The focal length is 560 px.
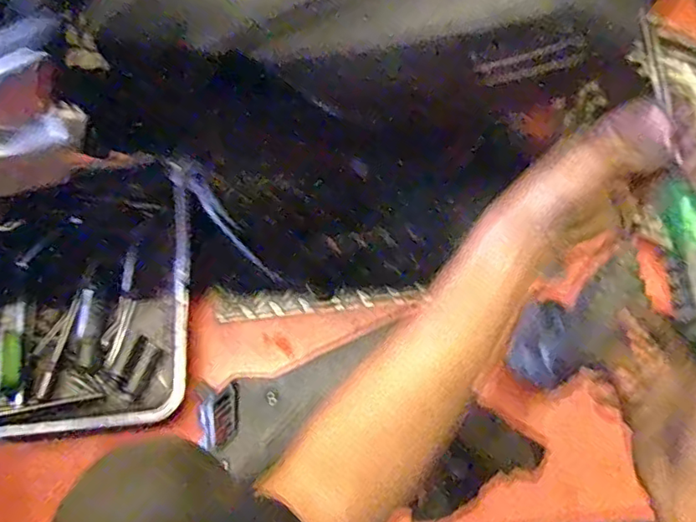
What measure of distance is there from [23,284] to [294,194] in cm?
39.1

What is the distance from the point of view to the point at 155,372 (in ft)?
2.425

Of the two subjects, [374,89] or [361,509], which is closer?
[361,509]

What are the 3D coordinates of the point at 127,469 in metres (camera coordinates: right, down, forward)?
(-0.155, 0.146, 0.390)

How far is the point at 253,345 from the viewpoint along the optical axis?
0.784m

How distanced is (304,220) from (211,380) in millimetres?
256

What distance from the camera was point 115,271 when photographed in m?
0.792

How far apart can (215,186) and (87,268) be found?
0.219 metres

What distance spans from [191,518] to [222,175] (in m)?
0.487

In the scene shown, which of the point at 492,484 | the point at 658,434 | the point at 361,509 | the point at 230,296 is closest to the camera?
the point at 658,434

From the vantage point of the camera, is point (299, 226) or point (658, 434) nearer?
point (658, 434)

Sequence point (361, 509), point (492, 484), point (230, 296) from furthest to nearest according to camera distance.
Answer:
point (230, 296), point (492, 484), point (361, 509)

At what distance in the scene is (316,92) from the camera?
73.8cm

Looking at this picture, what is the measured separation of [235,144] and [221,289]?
202 millimetres

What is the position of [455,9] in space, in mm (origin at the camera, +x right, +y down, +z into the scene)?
(130, -303, 682)

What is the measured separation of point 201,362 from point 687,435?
0.602 m

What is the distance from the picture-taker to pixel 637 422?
0.342 meters

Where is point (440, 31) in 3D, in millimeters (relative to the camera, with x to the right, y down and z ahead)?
(114, -284, 698)

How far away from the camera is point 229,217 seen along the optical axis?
0.785m

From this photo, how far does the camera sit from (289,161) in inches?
30.60

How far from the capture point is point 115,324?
76.4 centimetres

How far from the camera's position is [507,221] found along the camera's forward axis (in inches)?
16.15

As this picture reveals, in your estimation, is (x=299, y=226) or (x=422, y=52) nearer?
(x=422, y=52)
